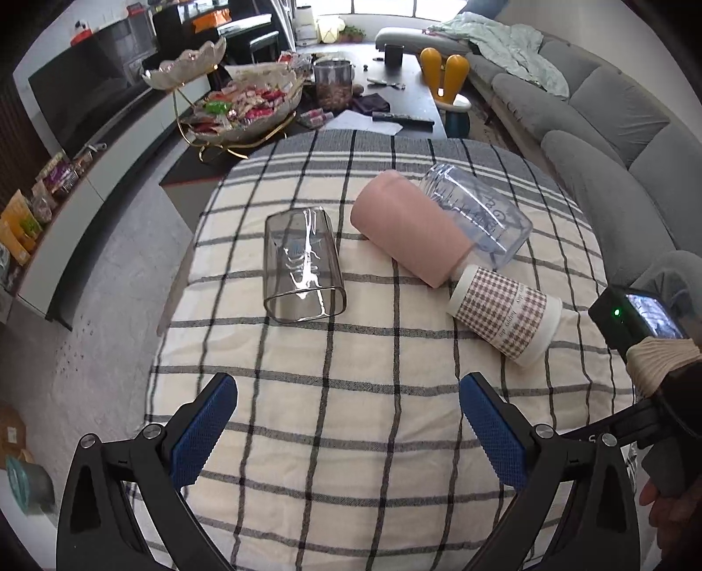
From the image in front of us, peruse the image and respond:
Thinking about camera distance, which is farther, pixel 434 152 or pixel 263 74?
pixel 263 74

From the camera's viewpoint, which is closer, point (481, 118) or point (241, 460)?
point (241, 460)

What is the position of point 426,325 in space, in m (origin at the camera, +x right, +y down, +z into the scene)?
(0.073, 0.025, 0.244)

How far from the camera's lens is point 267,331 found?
9.64 inches

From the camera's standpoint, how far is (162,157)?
130.9cm

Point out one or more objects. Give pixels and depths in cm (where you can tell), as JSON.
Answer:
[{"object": "snack bowl", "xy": [246, 105], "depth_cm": 47.2}, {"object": "clear measuring cup", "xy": [478, 215]}, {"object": "cloth", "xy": [351, 395], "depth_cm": 21.9}, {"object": "pink cup", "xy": [407, 229], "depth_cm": 22.7}, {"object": "smoky glass cup", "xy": [303, 261]}, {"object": "grey sofa", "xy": [614, 131]}]

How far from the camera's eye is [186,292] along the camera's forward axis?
0.876 feet

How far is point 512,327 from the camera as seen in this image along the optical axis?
186 mm

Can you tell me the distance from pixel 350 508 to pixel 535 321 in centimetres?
21.3

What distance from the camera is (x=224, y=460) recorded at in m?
0.19

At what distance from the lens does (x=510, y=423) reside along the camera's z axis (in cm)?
6.8

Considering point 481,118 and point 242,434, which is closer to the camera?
point 242,434

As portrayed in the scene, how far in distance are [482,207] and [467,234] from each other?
3.5 centimetres

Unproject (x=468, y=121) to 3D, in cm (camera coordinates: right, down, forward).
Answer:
(64.1, -94.5, 109.9)

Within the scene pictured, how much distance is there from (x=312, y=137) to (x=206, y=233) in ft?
0.77

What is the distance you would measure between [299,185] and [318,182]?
25 mm

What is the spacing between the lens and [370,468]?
189mm

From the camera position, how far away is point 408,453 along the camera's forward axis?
0.634 ft
